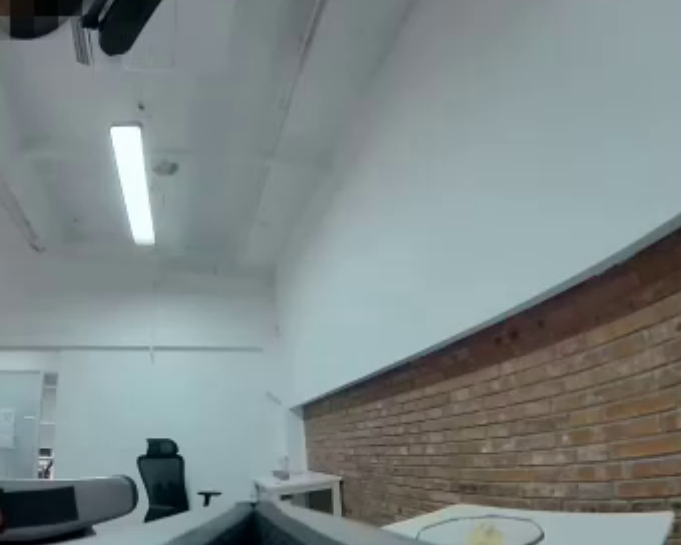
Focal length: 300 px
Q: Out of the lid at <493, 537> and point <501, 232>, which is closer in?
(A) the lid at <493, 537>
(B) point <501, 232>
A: (A) the lid at <493, 537>
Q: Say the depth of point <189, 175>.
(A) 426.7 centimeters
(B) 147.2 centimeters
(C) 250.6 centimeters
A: (C) 250.6 centimeters
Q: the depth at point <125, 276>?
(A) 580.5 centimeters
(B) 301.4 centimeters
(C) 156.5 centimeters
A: (B) 301.4 centimeters
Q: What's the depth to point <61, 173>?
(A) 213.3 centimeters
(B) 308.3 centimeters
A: (A) 213.3 centimeters
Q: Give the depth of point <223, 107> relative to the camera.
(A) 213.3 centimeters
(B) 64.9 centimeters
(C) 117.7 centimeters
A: (A) 213.3 centimeters
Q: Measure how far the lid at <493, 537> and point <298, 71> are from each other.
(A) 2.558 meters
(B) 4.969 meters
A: (A) 2.558 meters
